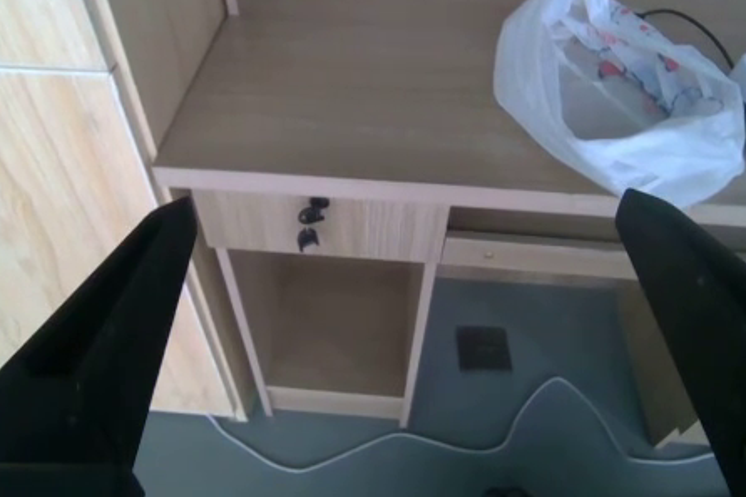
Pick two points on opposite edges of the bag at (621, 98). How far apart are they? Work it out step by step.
True span ≈ 25.9 cm
Edges: (519, 7), (721, 188)
Apparent span = √((721 − 519)² + (188 − 7)²) = 271 px
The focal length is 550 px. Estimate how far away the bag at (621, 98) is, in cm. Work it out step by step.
Depth = focal length × true span / apparent span = 550 × 25.9 / 271 = 52.6 cm
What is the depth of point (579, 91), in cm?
59.0
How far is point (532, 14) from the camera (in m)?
0.549
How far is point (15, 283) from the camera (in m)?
0.653
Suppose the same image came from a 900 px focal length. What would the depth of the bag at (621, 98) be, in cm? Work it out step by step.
Depth = focal length × true span / apparent span = 900 × 25.9 / 271 = 86.0 cm
